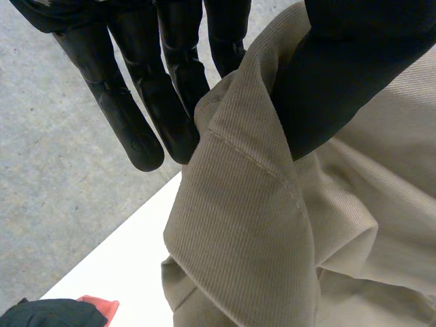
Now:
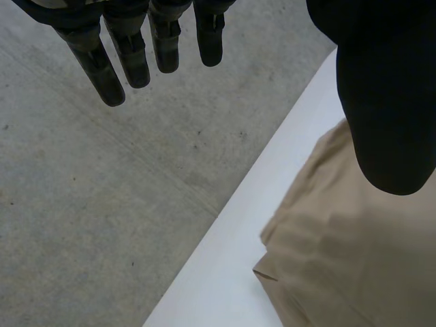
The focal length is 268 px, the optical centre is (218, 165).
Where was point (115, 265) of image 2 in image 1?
[58, 206]
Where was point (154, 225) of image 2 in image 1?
[107, 176]
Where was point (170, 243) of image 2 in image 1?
[118, 196]
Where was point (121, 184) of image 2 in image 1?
[82, 128]
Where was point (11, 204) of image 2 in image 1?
out of view
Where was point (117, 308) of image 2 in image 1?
[51, 247]
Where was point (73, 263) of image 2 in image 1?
[13, 195]
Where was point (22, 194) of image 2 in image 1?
out of view
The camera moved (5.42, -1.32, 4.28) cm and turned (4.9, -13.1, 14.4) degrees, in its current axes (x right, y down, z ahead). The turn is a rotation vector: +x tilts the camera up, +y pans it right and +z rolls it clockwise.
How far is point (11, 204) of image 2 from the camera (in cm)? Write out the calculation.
Match in image 1: out of view, so can't triangulate
Estimated depth: about 54.1 cm
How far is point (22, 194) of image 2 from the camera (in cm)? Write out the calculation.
Match in image 1: out of view, so can't triangulate
Estimated depth: about 54.9 cm
